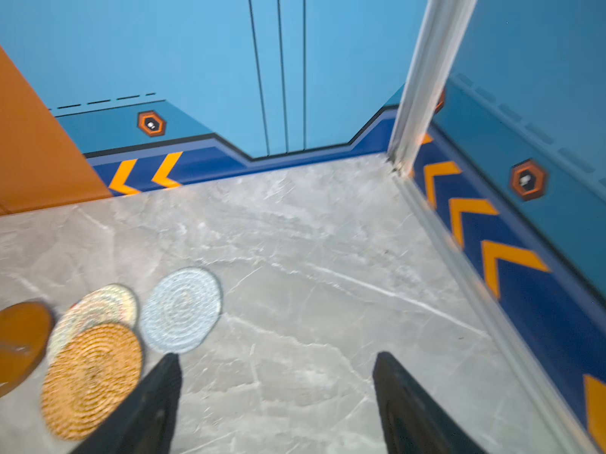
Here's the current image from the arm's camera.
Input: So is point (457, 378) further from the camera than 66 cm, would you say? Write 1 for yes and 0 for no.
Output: 0
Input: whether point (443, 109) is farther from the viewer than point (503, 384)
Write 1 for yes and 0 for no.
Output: 1
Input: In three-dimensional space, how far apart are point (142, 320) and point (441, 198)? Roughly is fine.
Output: 50 cm
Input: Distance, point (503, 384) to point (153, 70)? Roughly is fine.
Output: 57 cm
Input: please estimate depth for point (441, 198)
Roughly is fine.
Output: 47 cm
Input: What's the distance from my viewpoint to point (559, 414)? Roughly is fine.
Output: 29 cm
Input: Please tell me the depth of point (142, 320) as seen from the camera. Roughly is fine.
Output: 32 cm
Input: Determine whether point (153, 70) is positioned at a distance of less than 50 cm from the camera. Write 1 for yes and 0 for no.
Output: 1
